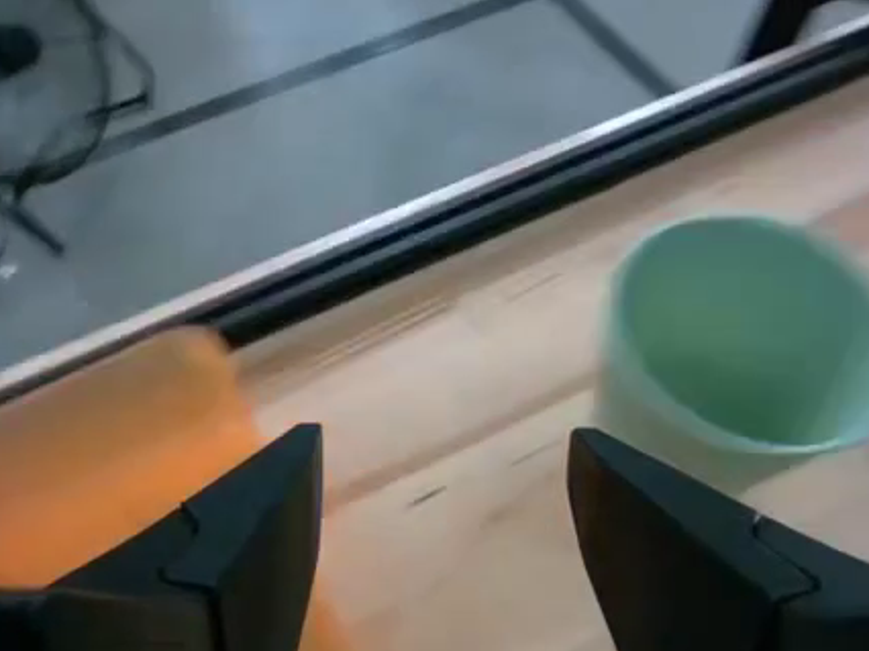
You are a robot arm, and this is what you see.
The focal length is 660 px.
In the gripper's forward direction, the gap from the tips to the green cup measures 127 millimeters.
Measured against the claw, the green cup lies right.
